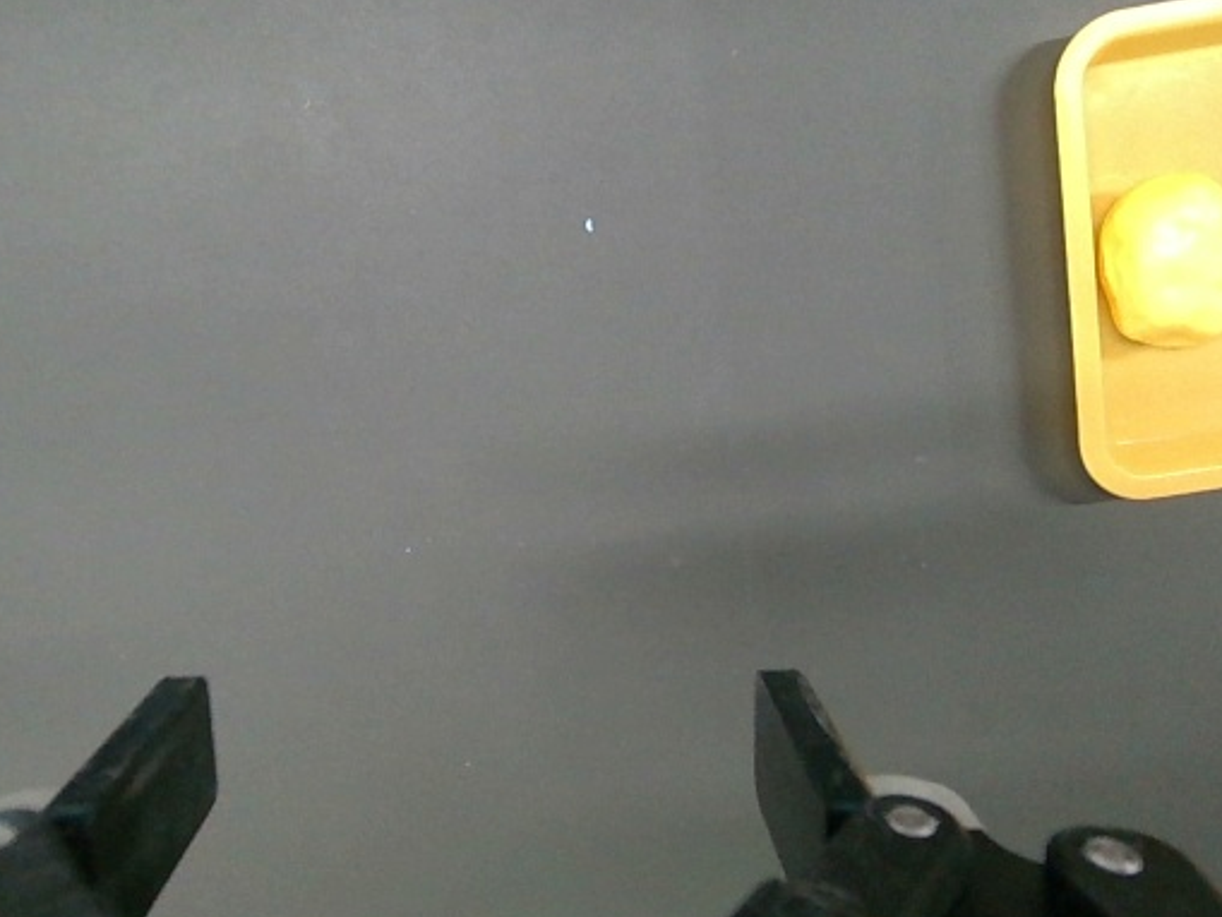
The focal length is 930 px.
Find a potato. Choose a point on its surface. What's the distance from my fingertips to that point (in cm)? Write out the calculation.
Where the fingertips would meet: at (486, 734), depth ~ 16.4 cm
Potato: at (1175, 260), depth ~ 46.6 cm
Forward = object depth - fingertip depth = 46.6 - 16.4 = 30.2 cm
Right of the fingertips ~ 32.9 cm
Down from the fingertips ~ -12.4 cm
Distance = sqrt(forward**2 + right**2 + down**2) = sqrt(30.2**2 + 32.9**2 + (-12.4)**2) = 46.3 cm
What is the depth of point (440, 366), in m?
0.537
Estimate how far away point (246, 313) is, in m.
0.535
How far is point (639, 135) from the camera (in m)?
0.514
